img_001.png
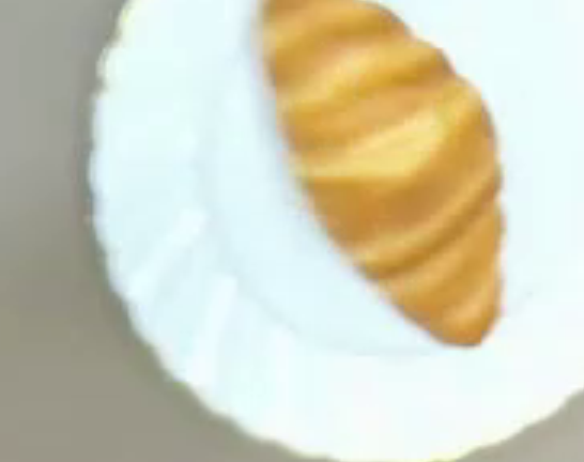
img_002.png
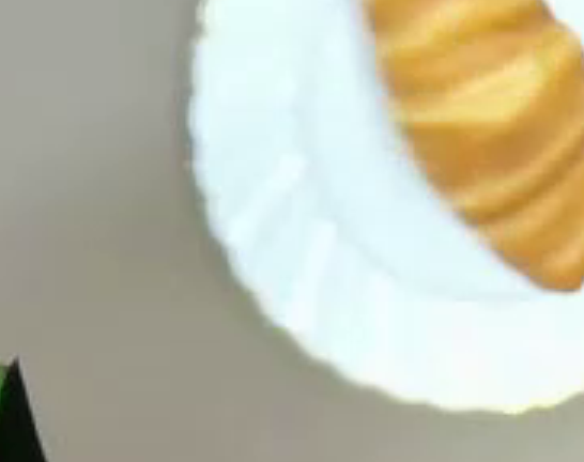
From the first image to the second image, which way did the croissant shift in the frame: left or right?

Right

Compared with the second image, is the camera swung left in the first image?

No

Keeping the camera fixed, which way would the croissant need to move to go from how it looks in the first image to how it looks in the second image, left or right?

Right

